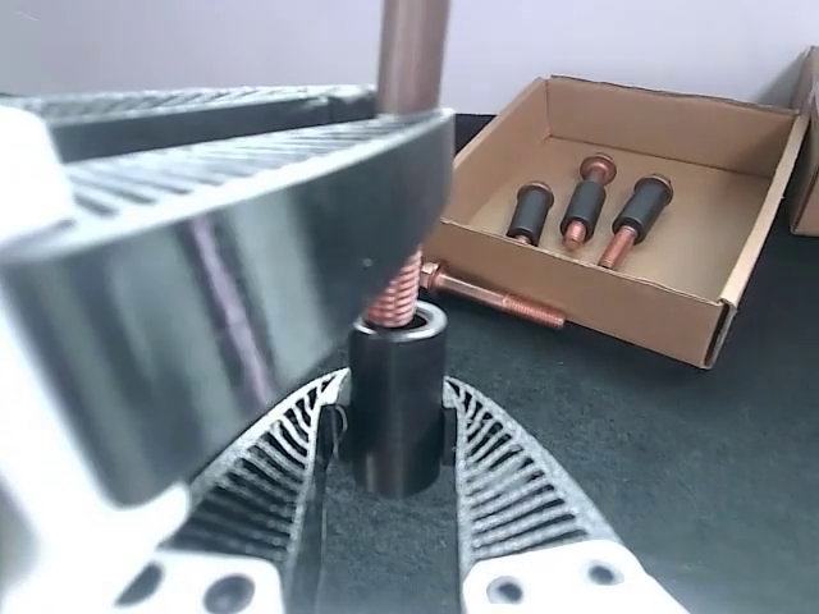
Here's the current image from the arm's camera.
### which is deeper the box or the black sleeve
The box

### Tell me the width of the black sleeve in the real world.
Approximately 0.018 m

